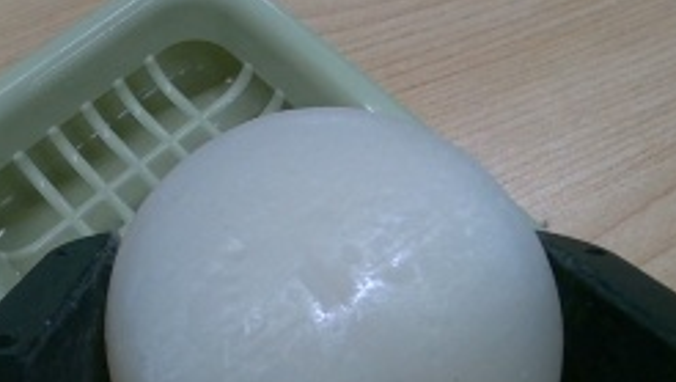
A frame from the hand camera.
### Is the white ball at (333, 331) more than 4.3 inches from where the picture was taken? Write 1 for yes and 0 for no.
0

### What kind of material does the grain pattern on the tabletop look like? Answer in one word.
Wood

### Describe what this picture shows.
A smooth, rounded whitish object sits between two dark gripper fingers, with a pale green slotted dish behind it on a light tabletop.

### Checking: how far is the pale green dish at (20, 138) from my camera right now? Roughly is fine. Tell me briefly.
Somewhere near 5 inches.

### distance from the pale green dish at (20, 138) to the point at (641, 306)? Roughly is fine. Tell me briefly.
About 4 inches apart.

